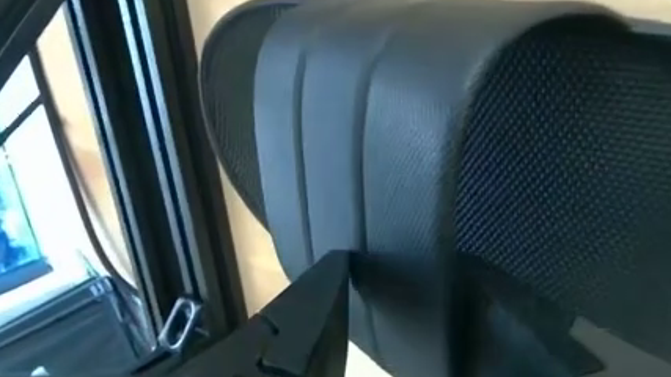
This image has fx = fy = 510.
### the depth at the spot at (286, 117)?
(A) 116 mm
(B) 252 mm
A

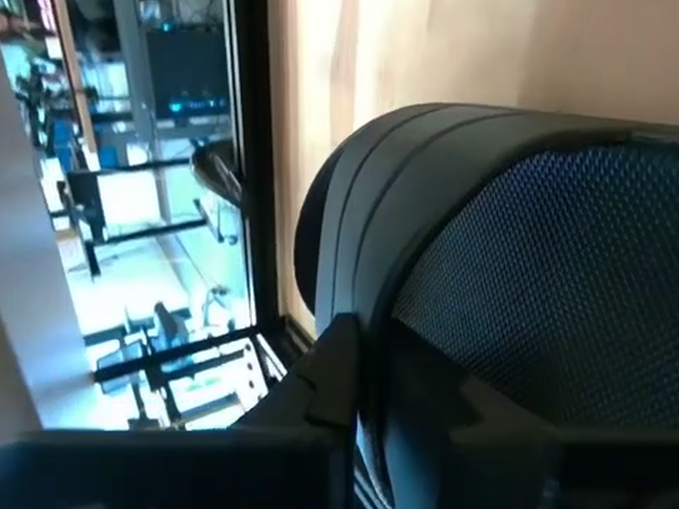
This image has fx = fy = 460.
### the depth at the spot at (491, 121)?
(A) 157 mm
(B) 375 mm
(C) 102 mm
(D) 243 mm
C

